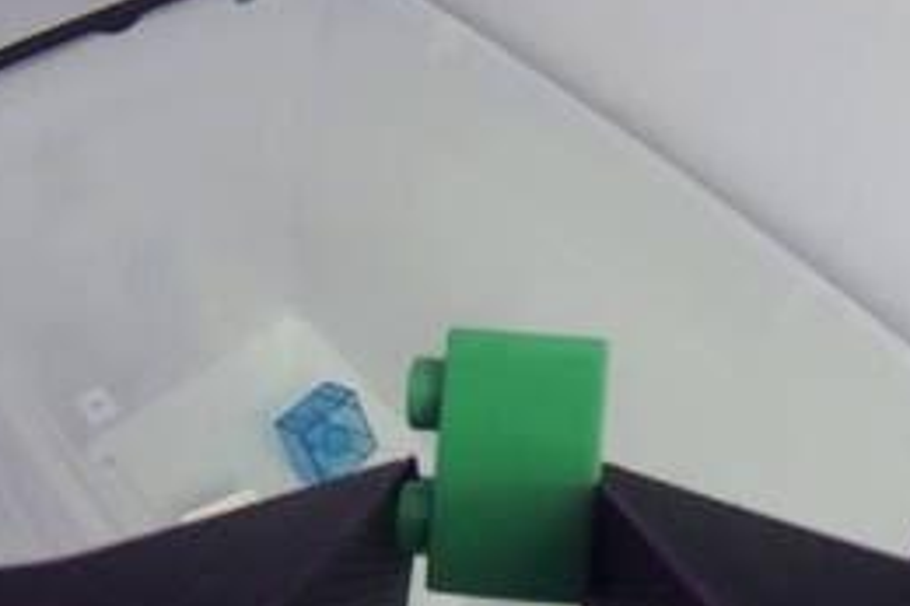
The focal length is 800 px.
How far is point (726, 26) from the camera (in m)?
0.473
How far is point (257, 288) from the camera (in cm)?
35.0
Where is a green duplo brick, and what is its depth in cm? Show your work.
Location: (519, 422)
Edge pixels: (489, 597), (512, 335)
Size in pixels = √((512 − 489)² + (597 − 335)²) = 263 px
Physical size ≈ 3.2 cm
Distance = focal length × physical size ÷ size in pixels = 800 × 3.2 ÷ 263 = 9.7 cm
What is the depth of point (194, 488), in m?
0.311
